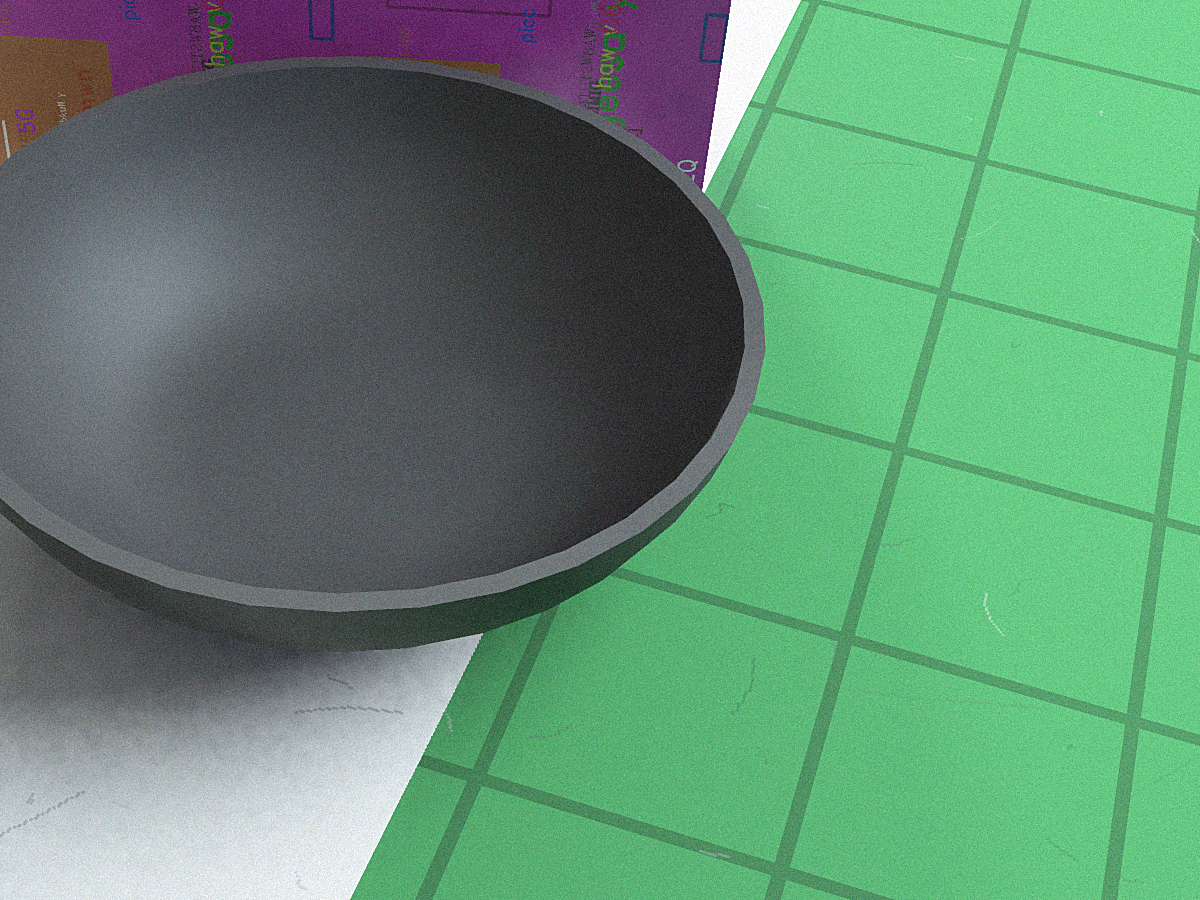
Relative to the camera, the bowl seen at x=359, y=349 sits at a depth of 0.319 m.
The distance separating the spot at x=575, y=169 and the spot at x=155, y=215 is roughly 0.069 m.
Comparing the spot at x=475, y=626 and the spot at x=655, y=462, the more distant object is the spot at x=655, y=462.
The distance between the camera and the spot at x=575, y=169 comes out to 0.320 m.
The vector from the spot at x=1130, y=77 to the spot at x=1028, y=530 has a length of 0.139 m.
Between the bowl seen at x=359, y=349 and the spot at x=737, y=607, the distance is 0.077 m.
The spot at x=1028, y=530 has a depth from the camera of 0.309 m.
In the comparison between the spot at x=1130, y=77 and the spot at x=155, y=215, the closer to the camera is the spot at x=155, y=215.
